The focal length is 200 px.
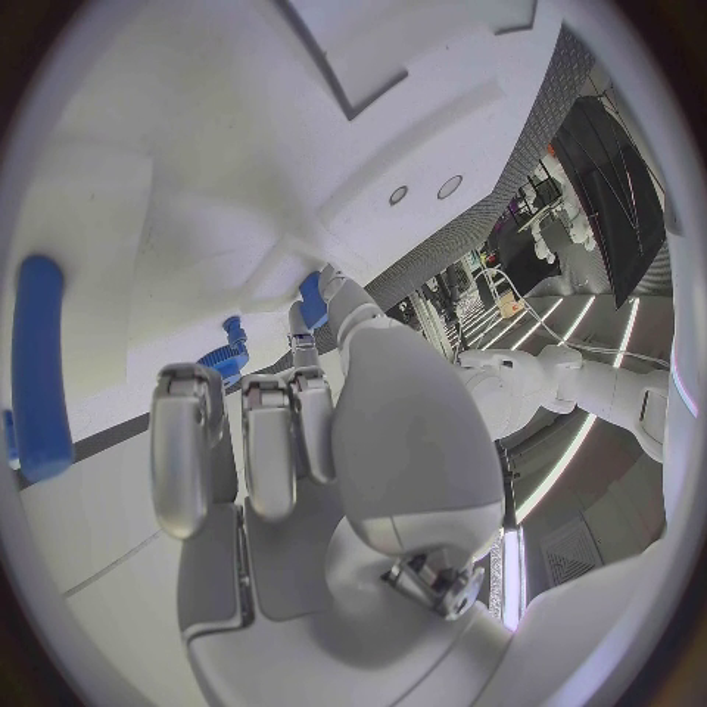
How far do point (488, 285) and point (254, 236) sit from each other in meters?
4.697

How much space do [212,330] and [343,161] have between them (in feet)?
0.403

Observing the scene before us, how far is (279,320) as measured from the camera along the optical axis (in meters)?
0.189

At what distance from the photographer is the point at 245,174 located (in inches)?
2.07

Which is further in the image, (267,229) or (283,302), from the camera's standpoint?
(283,302)

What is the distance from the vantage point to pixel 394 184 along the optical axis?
94mm

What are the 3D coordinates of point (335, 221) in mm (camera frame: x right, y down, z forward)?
(-6, -59, 101)

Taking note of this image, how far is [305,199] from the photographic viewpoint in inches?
3.14

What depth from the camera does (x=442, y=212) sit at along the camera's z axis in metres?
0.155

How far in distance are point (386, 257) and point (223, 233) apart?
15.9 centimetres

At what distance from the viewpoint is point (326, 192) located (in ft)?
0.269

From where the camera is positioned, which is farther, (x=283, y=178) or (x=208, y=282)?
(x=208, y=282)

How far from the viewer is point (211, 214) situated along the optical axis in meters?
0.057

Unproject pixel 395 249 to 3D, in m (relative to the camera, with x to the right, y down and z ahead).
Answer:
(0.050, -0.084, 0.188)

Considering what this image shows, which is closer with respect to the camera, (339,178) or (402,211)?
(339,178)

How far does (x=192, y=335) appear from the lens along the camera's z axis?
0.367 feet
